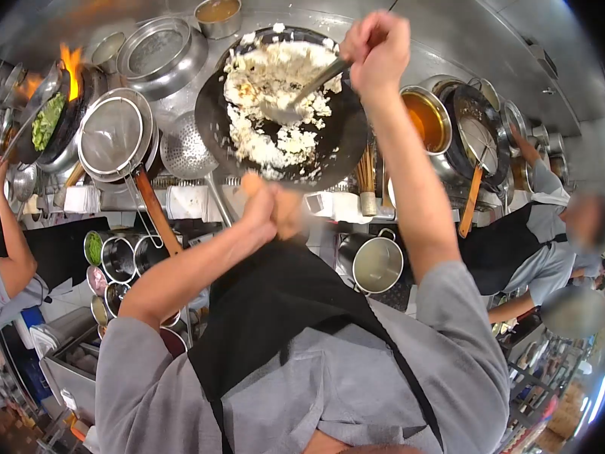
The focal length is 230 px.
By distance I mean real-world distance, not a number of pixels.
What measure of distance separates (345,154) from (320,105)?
0.634 feet

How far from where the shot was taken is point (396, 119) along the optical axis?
24.9 centimetres

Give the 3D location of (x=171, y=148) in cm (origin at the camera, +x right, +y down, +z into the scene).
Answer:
(-43.9, -26.8, 66.4)

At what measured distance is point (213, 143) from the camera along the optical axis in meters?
0.492

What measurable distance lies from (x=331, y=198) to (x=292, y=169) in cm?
22.1

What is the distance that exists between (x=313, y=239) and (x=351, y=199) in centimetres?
79.6

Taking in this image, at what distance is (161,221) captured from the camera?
510 mm

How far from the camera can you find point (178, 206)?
2.218 feet

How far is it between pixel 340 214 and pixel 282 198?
0.382m

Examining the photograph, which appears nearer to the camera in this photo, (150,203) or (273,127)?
(150,203)

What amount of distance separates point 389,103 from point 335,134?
41.2cm

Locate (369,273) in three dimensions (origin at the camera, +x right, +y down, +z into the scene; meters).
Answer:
(0.338, 0.231, 1.125)

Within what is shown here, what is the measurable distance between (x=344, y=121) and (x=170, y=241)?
0.581 meters

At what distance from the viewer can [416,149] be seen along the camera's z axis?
0.263 m

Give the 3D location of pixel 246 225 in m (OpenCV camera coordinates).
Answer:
(-0.087, -0.003, 0.358)

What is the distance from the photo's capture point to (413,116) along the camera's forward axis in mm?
688

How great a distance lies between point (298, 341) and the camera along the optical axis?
9.15 inches

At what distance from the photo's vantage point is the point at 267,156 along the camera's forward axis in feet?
1.922

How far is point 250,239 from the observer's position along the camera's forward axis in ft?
1.204
